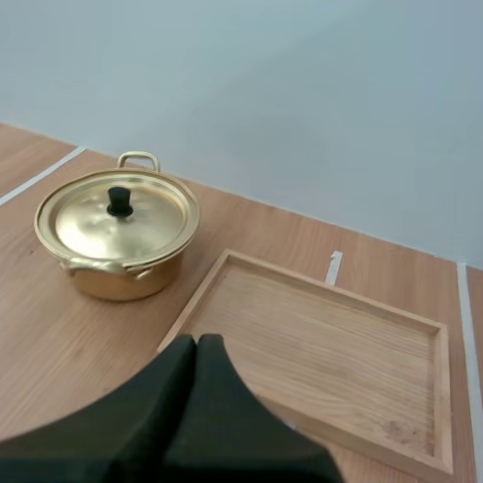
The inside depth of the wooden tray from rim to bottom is 1.6 cm.
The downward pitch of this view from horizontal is 40°.
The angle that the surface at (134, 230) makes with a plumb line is 83°.
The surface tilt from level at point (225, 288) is 1°.
